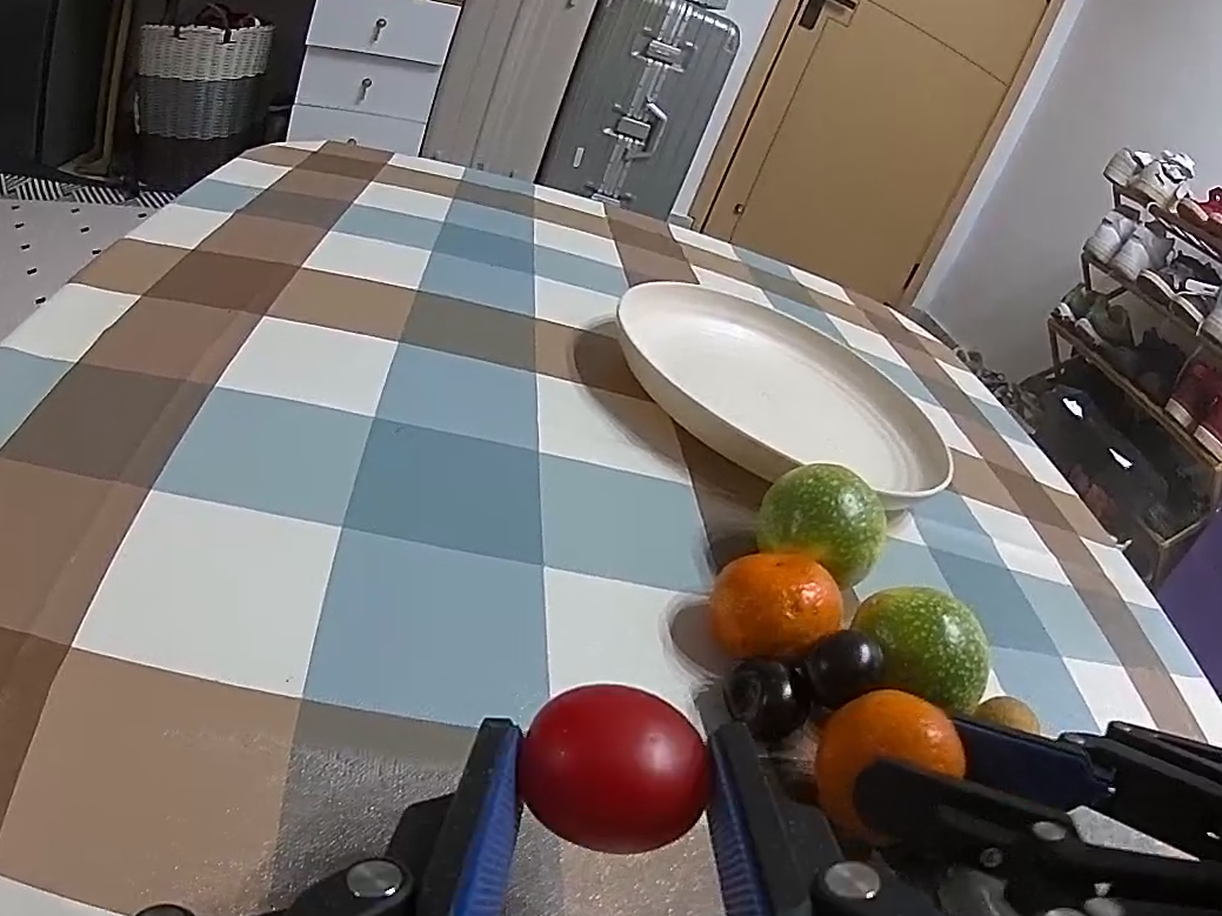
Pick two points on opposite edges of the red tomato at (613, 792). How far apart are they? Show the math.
Real size ≈ 2.8 cm
Edges: (613, 684), (613, 851)
Size in the image = 851 - 684 = 167 px
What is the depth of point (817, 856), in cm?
8.2
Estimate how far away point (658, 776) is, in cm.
10.9
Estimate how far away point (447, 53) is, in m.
1.570
